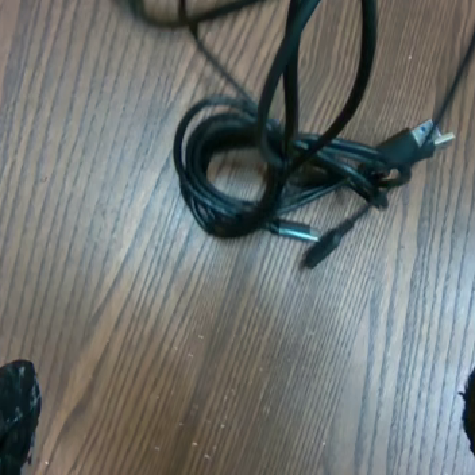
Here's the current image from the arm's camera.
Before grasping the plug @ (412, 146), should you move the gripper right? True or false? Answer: true
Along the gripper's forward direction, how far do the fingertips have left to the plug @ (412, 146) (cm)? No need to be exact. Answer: Roughly 21 cm.
